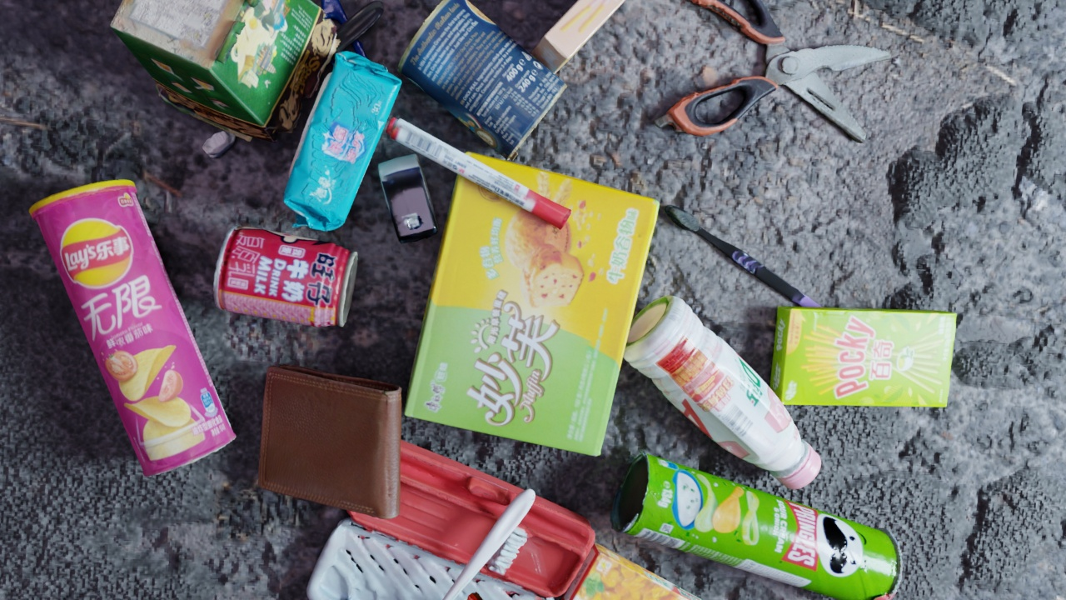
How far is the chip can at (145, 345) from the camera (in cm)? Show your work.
Edge pixels: (76, 188), (196, 461)
Actual size across the view ≈ 22.2 cm
Size in pixels = √((196 - 76)² + (461 - 188)²) = 298 px
Focal length ≈ 760 px
Distance from the camera = focal length · actual size / size in pixels = 760 · 22.2 / 298 = 56.6 cm
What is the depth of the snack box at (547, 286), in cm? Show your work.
Edge pixels: (566, 175), (503, 438)
Actual size across the view ≈ 21.5 cm
Size in pixels = √((566 - 503)² + (438 - 175)²) = 270 px
Distance from the camera = focal length · actual size / size in pixels = 760 · 21.5 / 270 = 60.5 cm
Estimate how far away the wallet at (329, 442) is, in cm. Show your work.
Edge pixels: (329, 373), (329, 506)
Actual size across the view ≈ 10.2 cm
Size in pixels = 506 - 373 = 133 px
Distance from the camera = focal length · actual size / size in pixels = 760 · 10.2 / 133 = 58.3 cm
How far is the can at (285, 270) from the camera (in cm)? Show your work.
Edge pixels: (215, 266), (353, 290)
Actual size across the view ≈ 10.7 cm
Size in pixels = √((353 - 215)² + (290 - 266)²) = 140 px
Distance from the camera = focal length · actual size / size in pixels = 760 · 10.7 / 140 = 58.1 cm
